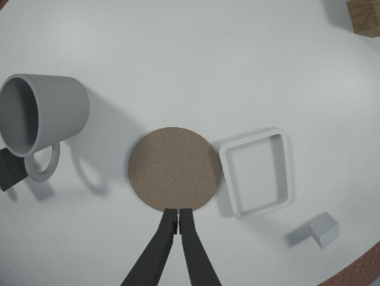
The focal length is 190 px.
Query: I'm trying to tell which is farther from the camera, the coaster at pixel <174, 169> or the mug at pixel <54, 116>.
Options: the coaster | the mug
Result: the coaster
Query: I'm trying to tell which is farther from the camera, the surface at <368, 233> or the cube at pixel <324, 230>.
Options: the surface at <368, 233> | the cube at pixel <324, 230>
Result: the surface at <368, 233>
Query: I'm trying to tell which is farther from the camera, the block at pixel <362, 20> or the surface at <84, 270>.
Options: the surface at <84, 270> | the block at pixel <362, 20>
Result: the surface at <84, 270>
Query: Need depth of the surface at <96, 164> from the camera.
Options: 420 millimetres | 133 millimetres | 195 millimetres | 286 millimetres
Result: 195 millimetres
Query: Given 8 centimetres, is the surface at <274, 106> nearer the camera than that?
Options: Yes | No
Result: No
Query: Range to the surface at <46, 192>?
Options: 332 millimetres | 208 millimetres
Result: 208 millimetres
